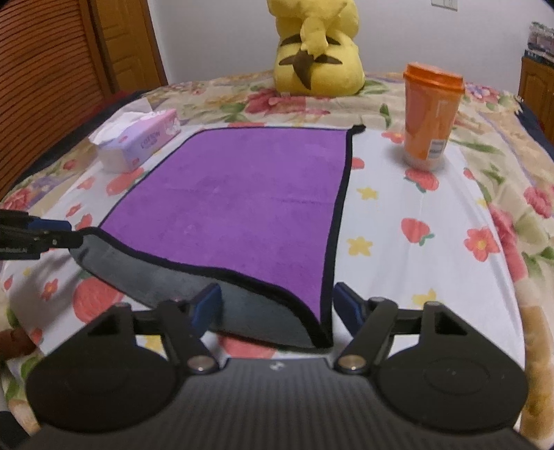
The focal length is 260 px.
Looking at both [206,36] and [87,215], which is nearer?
[87,215]

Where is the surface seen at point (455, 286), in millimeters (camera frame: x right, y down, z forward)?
(150, 51, 174)

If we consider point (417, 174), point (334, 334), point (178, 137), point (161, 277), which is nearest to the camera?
point (334, 334)

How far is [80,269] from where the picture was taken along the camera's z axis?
0.772 feet

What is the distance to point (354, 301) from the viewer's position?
0.350ft

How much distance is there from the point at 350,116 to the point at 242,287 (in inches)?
17.37

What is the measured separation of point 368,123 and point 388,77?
421mm

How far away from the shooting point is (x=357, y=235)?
0.230 m

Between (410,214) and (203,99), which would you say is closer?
(410,214)

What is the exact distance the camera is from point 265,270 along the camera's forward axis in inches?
8.32

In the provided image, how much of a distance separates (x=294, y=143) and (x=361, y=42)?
1328mm

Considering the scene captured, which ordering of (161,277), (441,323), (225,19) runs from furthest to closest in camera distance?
(225,19) > (161,277) > (441,323)

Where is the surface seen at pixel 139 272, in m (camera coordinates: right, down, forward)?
(-0.124, 0.042, 0.205)

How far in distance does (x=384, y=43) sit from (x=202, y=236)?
5.084 feet

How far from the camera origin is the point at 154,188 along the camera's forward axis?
32.5 cm

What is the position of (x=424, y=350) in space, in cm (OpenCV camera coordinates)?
(4.0, 3.4, 5.5)

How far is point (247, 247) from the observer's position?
9.10 inches

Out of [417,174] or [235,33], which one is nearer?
[417,174]

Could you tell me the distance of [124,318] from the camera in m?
0.072

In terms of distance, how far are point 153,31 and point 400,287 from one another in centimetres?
213.7

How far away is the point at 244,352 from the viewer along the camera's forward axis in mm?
164

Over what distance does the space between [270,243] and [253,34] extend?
1628 mm

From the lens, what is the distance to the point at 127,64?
1253 millimetres
